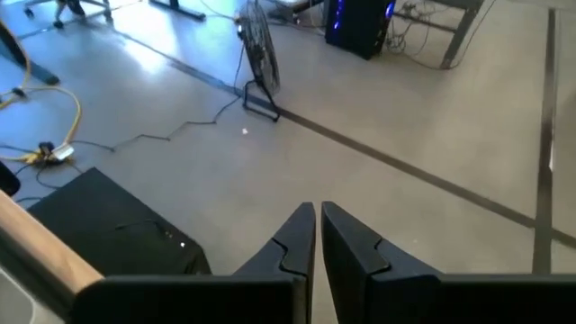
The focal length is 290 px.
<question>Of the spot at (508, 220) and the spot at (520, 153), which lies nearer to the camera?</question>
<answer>spot at (508, 220)</answer>
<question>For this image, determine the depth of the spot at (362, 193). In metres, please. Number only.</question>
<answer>1.49</answer>
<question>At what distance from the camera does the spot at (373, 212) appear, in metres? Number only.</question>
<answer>1.42</answer>
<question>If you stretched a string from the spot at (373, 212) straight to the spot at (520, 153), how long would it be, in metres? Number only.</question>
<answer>1.14</answer>
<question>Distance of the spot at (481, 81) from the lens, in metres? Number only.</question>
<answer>2.35</answer>
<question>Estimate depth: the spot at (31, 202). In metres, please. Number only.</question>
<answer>1.32</answer>
